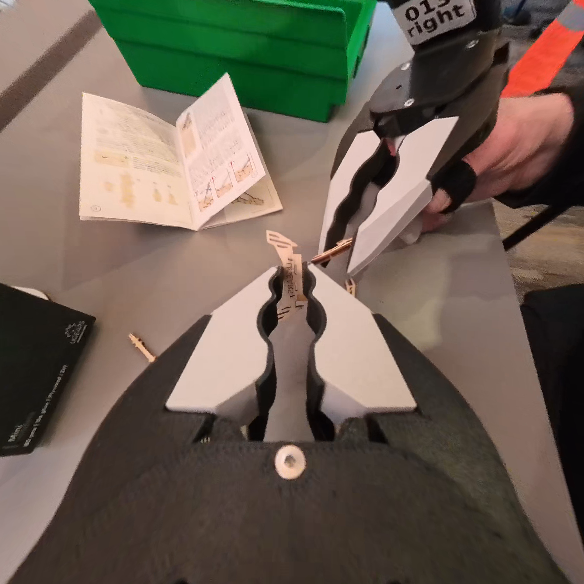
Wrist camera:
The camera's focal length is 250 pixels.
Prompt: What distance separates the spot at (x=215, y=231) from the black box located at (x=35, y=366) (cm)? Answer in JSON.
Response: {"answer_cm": 16.2}

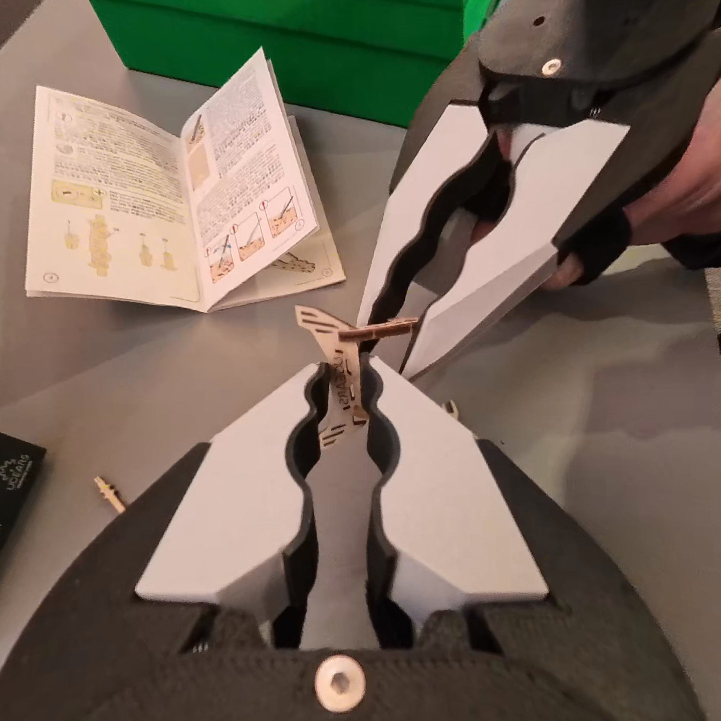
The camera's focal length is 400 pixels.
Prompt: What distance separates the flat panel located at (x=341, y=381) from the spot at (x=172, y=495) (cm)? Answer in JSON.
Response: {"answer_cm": 8.1}

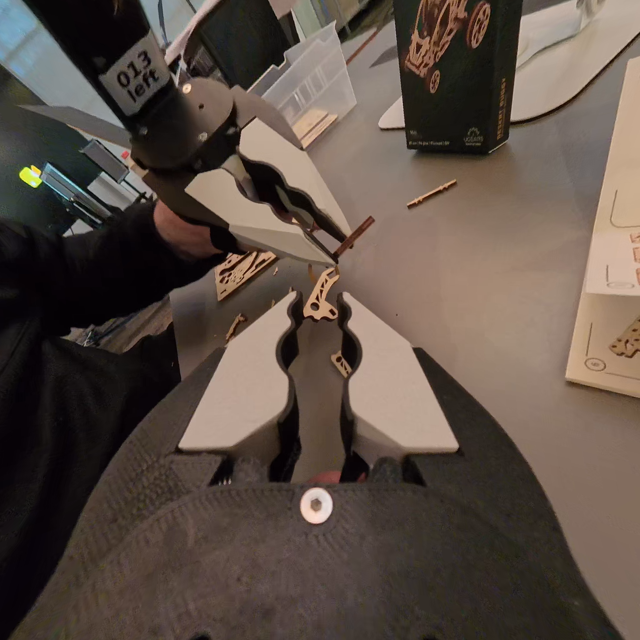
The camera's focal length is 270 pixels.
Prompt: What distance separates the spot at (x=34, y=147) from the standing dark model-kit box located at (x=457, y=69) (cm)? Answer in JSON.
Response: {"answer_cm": 394.9}

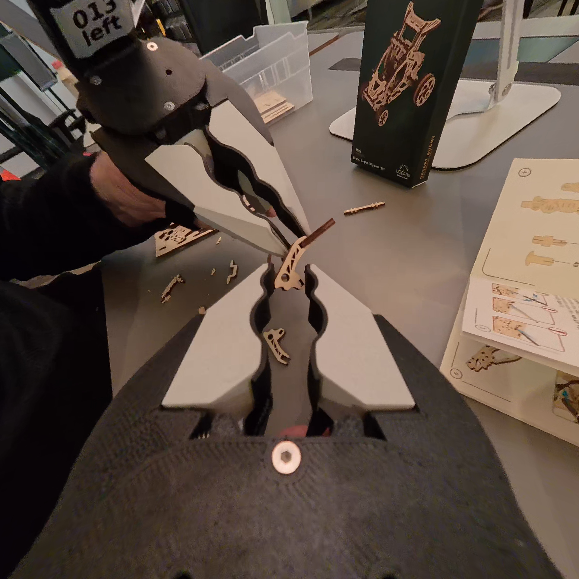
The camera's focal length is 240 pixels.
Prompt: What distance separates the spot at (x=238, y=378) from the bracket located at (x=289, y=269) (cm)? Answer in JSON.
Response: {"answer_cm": 7.7}

